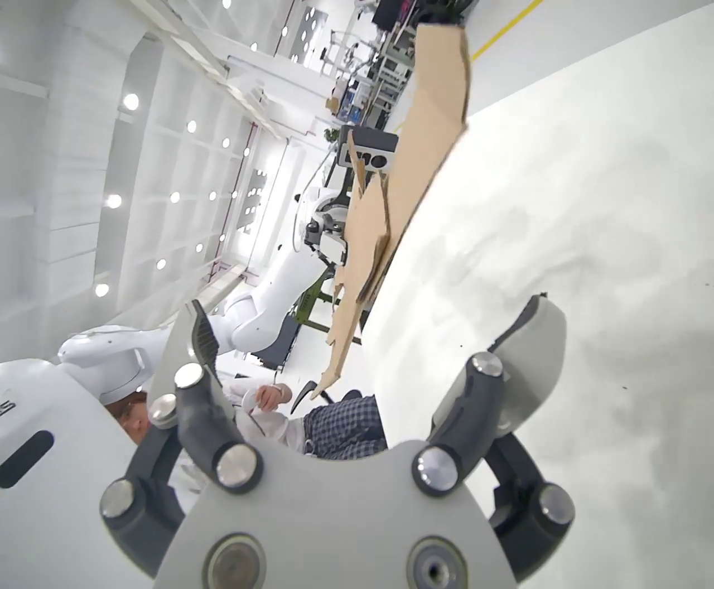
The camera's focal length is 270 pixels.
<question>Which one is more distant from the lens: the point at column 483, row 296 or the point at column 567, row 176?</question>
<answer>point at column 483, row 296</answer>
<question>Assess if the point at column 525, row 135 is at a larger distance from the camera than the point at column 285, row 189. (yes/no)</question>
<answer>No</answer>
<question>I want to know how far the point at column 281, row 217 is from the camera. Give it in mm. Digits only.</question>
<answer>6805</answer>
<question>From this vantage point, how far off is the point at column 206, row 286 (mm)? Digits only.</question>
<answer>6637</answer>
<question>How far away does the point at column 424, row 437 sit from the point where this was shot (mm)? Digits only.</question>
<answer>354</answer>
